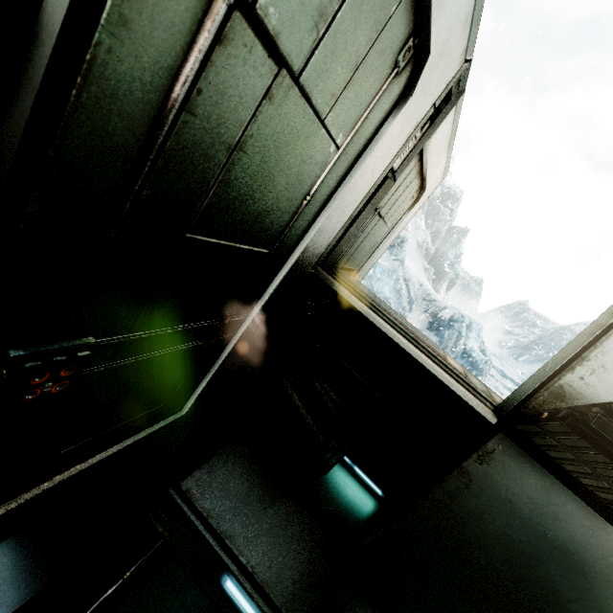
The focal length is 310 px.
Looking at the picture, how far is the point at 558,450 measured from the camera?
54.1 inches

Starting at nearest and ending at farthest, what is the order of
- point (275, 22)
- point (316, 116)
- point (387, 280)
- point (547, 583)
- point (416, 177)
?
point (275, 22) < point (316, 116) < point (547, 583) < point (416, 177) < point (387, 280)

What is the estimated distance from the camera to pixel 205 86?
0.62m

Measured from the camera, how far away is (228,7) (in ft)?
1.81

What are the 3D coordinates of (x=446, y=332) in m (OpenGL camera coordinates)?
(12.43, -2.33, -27.14)

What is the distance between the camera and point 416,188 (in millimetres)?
2645

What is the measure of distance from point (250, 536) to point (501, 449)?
1473mm

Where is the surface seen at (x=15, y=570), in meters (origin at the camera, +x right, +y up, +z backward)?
(-1.08, -0.98, -1.14)

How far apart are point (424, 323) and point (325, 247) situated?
28115mm

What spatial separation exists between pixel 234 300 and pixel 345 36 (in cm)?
100

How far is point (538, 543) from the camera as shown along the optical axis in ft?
5.21

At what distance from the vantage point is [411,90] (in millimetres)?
1285

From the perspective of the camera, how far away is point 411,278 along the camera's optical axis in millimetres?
28625

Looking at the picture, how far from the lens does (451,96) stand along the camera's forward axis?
179 centimetres

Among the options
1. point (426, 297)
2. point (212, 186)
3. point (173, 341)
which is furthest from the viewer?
point (426, 297)

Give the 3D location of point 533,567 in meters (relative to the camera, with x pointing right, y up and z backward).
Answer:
(1.19, -1.37, -1.60)

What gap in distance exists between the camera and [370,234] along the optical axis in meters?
2.50

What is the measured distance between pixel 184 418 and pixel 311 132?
1.77m

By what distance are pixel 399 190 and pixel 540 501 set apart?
6.76 ft

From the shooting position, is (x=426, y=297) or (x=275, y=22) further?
(x=426, y=297)

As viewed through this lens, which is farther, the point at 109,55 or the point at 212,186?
the point at 212,186

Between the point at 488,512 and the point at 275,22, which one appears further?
the point at 488,512

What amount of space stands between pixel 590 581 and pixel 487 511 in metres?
0.52
